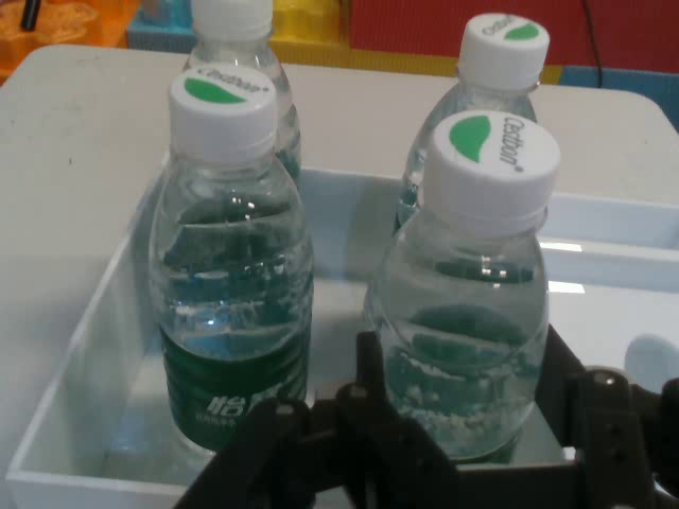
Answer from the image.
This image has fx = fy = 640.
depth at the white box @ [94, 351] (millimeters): 269
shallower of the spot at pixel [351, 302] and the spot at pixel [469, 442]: spot at pixel [469, 442]
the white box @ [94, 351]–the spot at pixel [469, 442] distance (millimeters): 163
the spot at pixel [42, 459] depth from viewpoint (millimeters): 229
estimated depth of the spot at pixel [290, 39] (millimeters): 877
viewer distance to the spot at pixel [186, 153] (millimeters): 191
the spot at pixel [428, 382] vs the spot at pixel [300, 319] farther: spot at pixel [300, 319]
